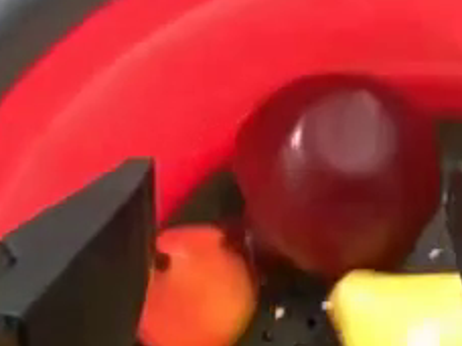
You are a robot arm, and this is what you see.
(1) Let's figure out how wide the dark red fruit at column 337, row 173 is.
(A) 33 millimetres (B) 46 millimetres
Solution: (B)
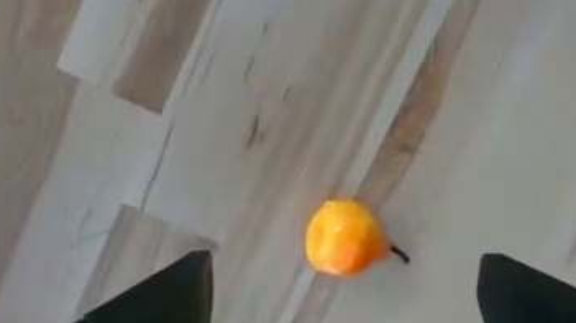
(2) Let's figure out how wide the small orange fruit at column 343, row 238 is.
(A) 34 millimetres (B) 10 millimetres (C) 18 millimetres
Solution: (A)
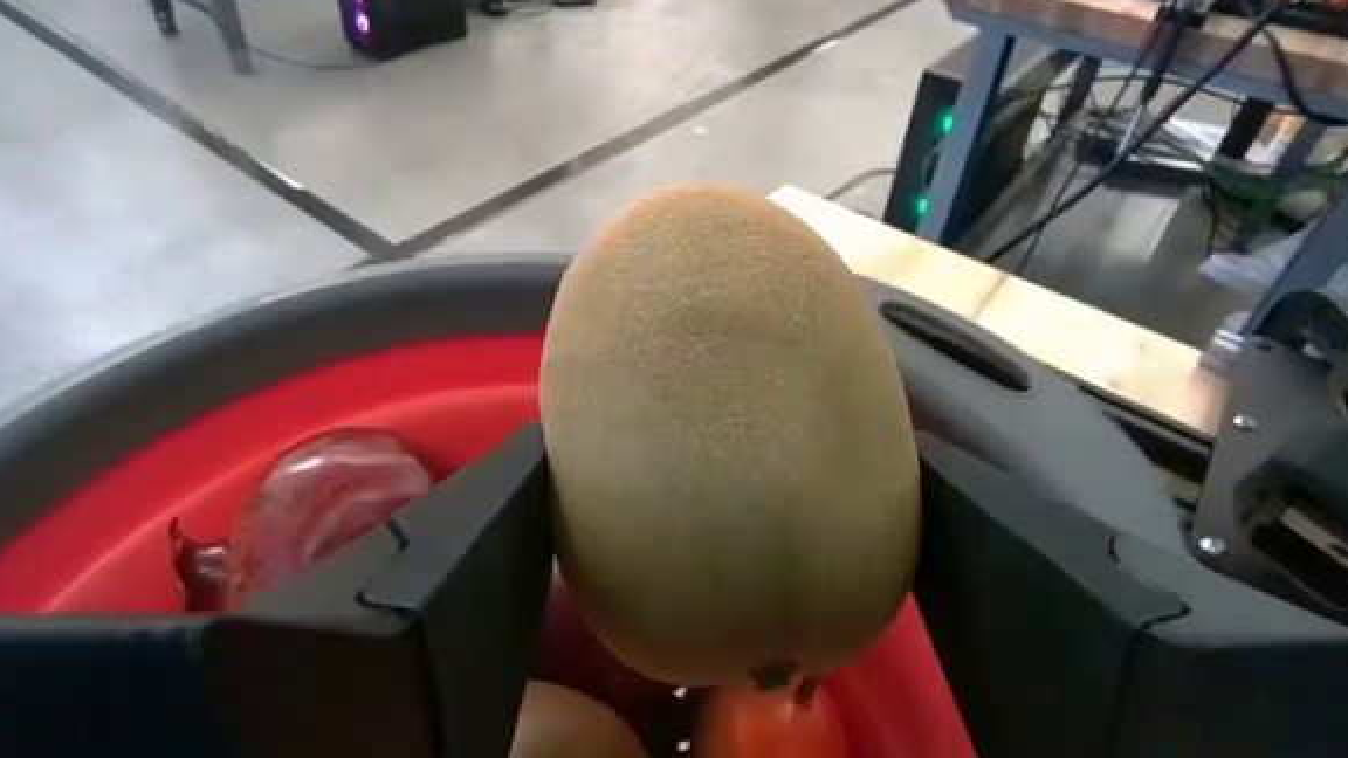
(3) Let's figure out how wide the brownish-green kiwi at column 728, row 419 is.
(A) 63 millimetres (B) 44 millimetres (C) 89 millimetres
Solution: (B)
